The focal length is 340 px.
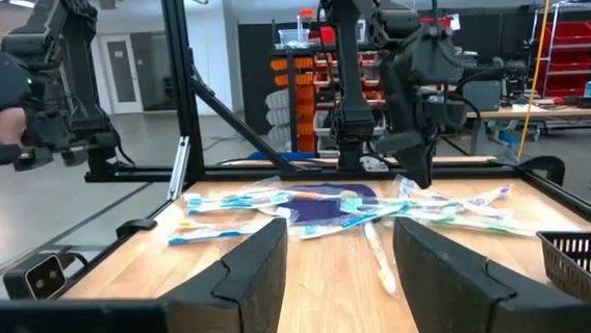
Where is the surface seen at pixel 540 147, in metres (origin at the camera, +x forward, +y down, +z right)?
(4.062, -0.239, 3.033)

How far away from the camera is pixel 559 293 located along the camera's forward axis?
0.058 metres

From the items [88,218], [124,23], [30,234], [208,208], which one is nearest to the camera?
[208,208]

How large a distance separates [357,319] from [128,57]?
18.581ft

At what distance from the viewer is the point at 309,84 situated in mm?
2625

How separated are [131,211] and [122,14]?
353.4 centimetres

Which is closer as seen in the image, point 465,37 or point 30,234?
point 30,234

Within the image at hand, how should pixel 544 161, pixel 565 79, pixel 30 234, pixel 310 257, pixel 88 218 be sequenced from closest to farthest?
pixel 310 257 → pixel 544 161 → pixel 30 234 → pixel 88 218 → pixel 565 79

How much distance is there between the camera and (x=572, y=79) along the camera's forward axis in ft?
13.136

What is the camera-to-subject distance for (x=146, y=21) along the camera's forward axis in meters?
4.970

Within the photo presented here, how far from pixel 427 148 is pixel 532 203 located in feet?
0.873

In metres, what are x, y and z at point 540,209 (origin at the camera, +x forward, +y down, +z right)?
(0.559, 0.074, 0.420)

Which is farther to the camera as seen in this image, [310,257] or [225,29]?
[225,29]

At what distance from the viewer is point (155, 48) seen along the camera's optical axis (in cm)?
504.0

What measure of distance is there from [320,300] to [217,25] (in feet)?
17.567

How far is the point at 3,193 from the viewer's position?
3.404 m

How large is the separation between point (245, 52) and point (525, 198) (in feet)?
13.976

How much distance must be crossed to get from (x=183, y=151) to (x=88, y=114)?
0.213 meters

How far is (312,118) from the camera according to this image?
266.5 centimetres

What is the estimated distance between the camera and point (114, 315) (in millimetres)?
36

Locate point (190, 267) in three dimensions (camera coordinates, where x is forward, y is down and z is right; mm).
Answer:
(446, 134, -137)

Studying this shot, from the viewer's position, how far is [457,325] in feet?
0.224
